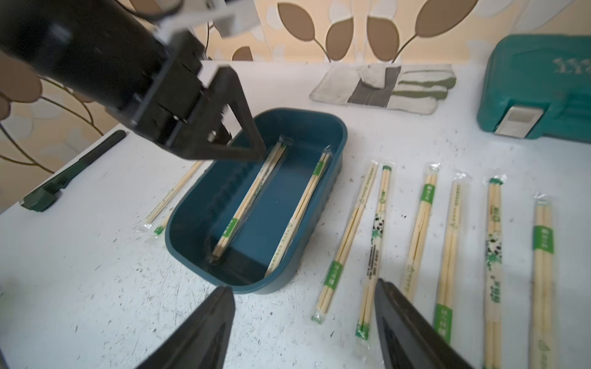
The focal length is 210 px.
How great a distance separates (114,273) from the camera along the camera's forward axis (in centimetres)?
29.3

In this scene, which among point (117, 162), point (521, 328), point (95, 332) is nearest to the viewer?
point (521, 328)

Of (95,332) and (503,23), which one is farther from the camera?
(503,23)

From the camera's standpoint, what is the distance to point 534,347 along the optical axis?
169 millimetres

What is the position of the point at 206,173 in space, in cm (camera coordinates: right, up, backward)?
(-12.6, 1.0, -27.7)

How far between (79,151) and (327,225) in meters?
0.731

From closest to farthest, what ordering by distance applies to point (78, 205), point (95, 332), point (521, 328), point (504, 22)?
point (521, 328) < point (95, 332) < point (504, 22) < point (78, 205)

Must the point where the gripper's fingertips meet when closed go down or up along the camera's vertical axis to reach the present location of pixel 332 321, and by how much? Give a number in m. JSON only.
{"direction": "down", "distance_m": 0.081}

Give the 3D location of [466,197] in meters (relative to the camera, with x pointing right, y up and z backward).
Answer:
(0.203, -0.019, -0.253)

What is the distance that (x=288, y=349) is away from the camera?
202 millimetres

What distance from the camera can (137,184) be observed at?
0.401 metres

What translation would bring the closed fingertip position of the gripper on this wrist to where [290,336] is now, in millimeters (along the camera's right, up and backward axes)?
(-11, -95, -113)

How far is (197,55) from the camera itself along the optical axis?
13.6 centimetres

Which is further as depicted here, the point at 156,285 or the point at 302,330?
the point at 156,285

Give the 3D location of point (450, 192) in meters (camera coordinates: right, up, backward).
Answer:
(0.190, -0.014, -0.262)

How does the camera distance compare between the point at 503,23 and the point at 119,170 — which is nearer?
the point at 503,23

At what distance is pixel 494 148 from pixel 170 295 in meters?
0.466

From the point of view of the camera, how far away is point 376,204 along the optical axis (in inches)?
10.72

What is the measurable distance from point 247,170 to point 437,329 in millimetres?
297

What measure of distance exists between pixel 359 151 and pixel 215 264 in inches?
10.19

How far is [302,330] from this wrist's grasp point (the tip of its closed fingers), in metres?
0.145

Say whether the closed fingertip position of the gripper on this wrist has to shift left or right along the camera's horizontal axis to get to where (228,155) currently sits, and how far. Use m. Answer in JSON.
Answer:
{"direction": "left", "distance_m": 0.062}

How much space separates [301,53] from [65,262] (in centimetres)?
62.8

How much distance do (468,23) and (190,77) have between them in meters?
0.506

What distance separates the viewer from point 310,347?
199 mm

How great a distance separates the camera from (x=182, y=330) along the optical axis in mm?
70

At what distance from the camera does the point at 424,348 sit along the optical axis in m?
0.065
